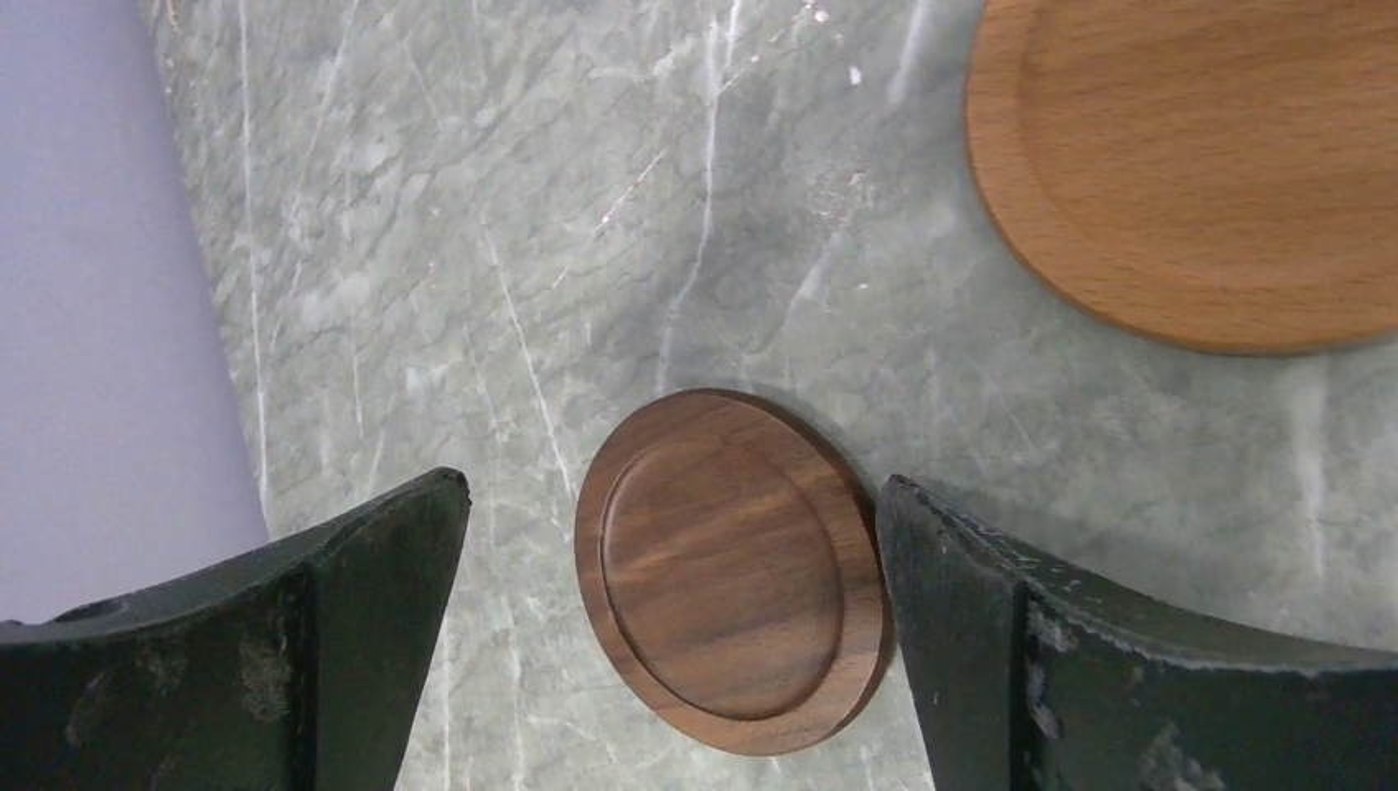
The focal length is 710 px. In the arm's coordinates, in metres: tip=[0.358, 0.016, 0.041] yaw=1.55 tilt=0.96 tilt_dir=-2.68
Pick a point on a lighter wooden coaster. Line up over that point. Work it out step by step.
Lighter wooden coaster: pixel (1196, 157)
Spot straight below the gripper: (721, 470)
Error right in the picture ~ 0.090 m
Error up in the picture ~ 0.059 m
Picture right, in the arm's axes = (cos(yaw), sin(yaw)) = (cos(1.55), sin(1.55)) = (0.021, 1.000)
Picture up, in the arm's axes = (-sin(yaw), cos(yaw)) = (-1.000, 0.021)
Move = error right * picture right + error up * picture up = 0.090 * (0.021, 1.000) + 0.059 * (-1.000, 0.021) = (-0.057, 0.091) m
Goal = tip + move = (0.358, 0.016) + (-0.057, 0.091) = (0.301, 0.107) m
Distance to move = sqrt((-0.057)**2 + 0.091**2) = 0.107 m
Lined up before the move (within 0.02 m)? 0.107 >= 0.02, so no
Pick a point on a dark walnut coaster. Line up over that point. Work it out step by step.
Dark walnut coaster: pixel (727, 569)
Spot straight below the gripper: (721, 470)
Error right in the picture ~ 0.002 m
Error up in the picture ~ -0.024 m
Picture right, in the arm's axes = (cos(yaw), sin(yaw)) = (cos(1.55), sin(1.55)) = (0.021, 1.000)
Picture up, in the arm's axes = (-sin(yaw), cos(yaw)) = (-1.000, 0.021)
Move = error right * picture right + error up * picture up = 0.002 * (0.021, 1.000) + (-0.024) * (-1.000, 0.021) = (0.024, 0.001) m
Goal = tip + move = (0.358, 0.016) + (0.024, 0.001) = (0.382, 0.017) m
Distance to move = sqrt(0.024**2 + 0.001**2) = 0.024 m
Lined up before the move (within 0.02 m)? 0.024 >= 0.02, so no
